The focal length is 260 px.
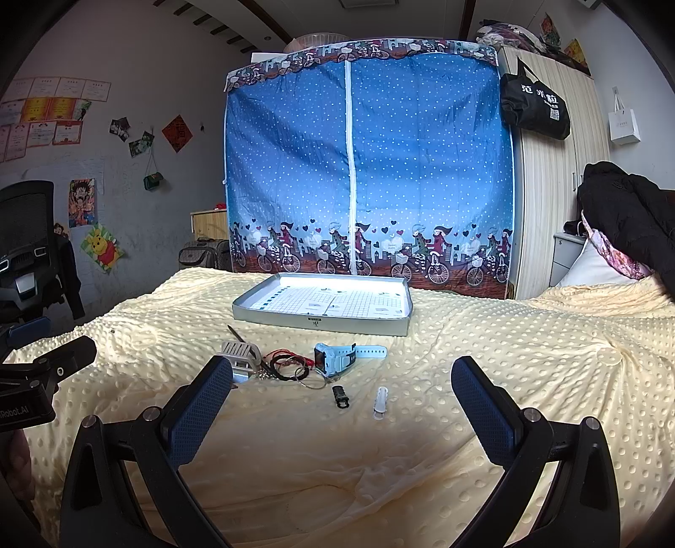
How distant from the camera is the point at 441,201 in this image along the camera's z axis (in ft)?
3.401

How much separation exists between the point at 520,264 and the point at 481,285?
0.851 feet

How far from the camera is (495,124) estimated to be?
34.89 inches

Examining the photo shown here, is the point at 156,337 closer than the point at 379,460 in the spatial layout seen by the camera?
No

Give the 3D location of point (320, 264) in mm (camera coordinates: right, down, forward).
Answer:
(-92, -100, 1286)

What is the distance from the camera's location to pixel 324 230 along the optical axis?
47.87 inches

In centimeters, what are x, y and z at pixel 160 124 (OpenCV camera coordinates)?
(-178.6, -160.7, 175.5)

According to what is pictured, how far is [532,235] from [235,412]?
4.548 feet

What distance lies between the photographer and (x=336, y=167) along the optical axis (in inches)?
44.65

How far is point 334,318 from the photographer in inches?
17.68

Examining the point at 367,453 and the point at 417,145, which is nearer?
the point at 367,453

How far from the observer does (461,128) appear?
0.929 meters

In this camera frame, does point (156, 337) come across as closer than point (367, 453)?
No

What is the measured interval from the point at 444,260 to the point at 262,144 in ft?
3.662

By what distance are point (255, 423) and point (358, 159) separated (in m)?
1.134

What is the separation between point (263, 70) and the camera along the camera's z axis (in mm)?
1100

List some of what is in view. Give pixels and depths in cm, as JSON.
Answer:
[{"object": "bed", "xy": [506, 379], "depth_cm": 28.5}, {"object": "tray", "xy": [321, 324], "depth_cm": 45.8}]

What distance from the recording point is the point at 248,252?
142.3cm
